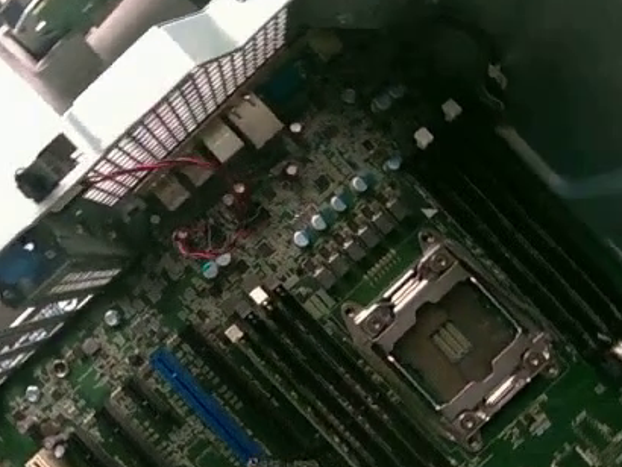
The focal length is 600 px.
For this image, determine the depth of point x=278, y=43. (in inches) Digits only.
10.9
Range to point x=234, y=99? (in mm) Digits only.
286
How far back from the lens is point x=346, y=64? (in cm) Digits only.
32.3
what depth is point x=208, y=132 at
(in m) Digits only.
0.288
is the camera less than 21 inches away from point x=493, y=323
Yes
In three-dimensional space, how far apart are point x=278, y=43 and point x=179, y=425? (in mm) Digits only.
199
